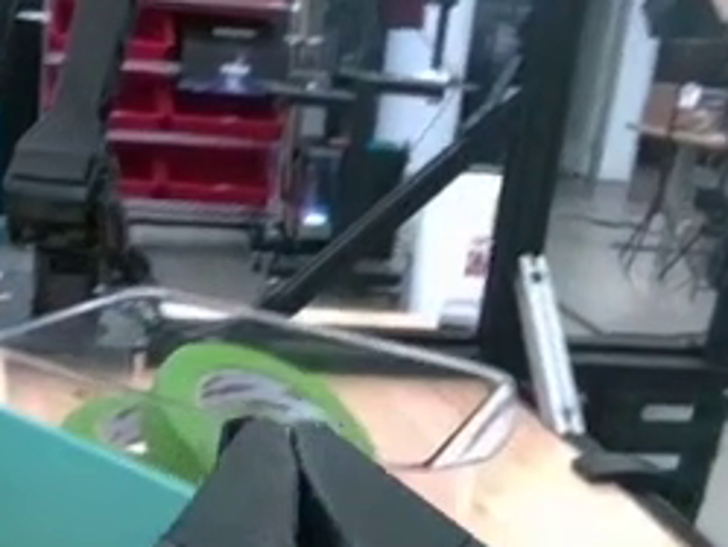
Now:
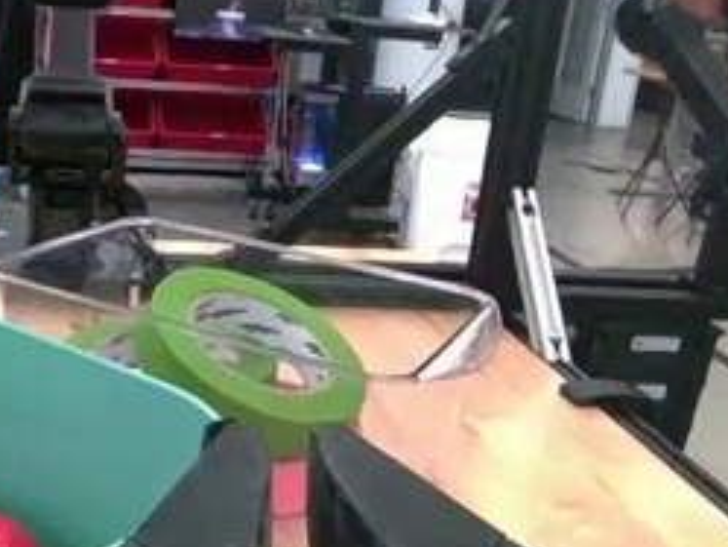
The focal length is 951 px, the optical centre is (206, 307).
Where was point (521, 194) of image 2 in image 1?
[530, 262]
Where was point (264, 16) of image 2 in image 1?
[268, 70]
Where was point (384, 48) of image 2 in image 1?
[387, 102]
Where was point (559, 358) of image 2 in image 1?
[571, 429]
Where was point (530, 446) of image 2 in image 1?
[540, 523]
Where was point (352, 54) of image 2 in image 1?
[355, 108]
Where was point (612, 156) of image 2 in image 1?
[614, 210]
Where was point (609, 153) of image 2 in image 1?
[611, 207]
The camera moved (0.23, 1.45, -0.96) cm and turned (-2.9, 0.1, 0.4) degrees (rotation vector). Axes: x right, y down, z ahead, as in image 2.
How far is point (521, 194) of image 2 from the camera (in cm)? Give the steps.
In image 1: (530, 262)
Lens distortion: small
Corrected for the turn = (530, 262) rotated by (2.9, -0.1, -0.4) degrees = (529, 211)
Parallax in y = 211 − 194 = 17 px
Pixels from centre = 211 − 307 = -96 px
Depth = (focal length × move down − pixels from centre × move ahead) / parallax = (951 × 1.45 − (-96) × (-0.96)) / 17 = (1378.95 − 92.16) / 17 = 1286.79 / 17 = 75.7 cm
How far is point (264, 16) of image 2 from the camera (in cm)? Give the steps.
In image 1: (268, 70)
Lens distortion: small
Corrected for the turn = (268, 70) rotated by (2.9, -0.1, -0.4) degrees = (265, 18)
Parallax in y = 18 − 16 = 2 px, too small to triangulate
Depth by eye ≈ 430.3 cm
